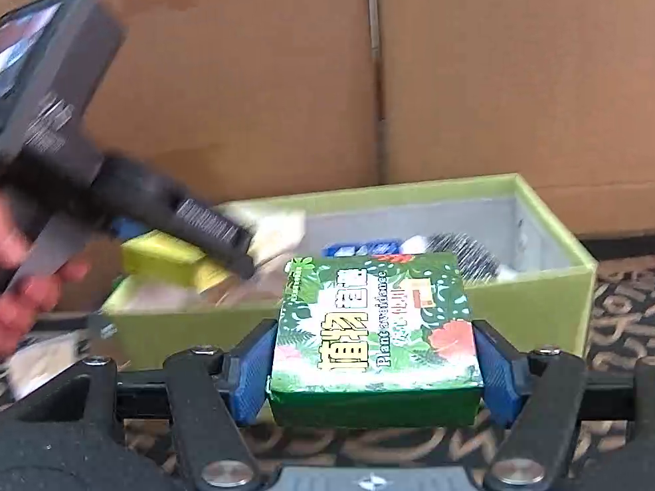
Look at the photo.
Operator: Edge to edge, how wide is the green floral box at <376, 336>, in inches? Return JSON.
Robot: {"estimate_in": 2.0}
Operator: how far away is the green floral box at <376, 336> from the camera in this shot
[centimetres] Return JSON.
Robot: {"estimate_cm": 12.5}
